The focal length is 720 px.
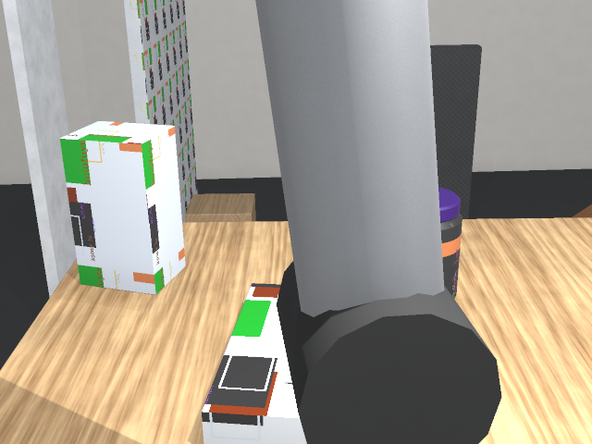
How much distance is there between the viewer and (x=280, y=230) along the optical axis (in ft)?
2.877

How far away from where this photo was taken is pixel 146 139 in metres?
0.678

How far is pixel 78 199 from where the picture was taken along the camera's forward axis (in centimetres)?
70.8

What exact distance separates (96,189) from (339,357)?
1.604 ft

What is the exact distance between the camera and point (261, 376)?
0.524 metres

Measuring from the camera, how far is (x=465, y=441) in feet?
0.936

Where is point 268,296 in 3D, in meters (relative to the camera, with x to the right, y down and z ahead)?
(-0.024, 0.067, 0.641)

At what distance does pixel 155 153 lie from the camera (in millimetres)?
693

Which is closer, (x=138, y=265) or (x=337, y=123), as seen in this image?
(x=337, y=123)

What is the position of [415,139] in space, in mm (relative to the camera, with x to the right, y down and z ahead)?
(43, -29, 256)

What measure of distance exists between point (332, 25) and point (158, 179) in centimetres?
49.4

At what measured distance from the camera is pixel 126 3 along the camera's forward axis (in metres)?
1.572

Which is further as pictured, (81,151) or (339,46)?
(81,151)

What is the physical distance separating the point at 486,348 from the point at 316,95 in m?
0.114

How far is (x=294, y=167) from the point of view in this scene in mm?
263

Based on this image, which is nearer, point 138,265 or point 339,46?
point 339,46

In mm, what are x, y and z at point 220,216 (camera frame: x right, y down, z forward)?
(-228, -15, 2159)

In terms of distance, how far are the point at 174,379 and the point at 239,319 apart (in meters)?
0.072

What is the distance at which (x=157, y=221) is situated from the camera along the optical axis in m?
0.710

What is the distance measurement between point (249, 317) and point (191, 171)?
5.732 feet

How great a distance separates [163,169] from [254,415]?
1.017 feet
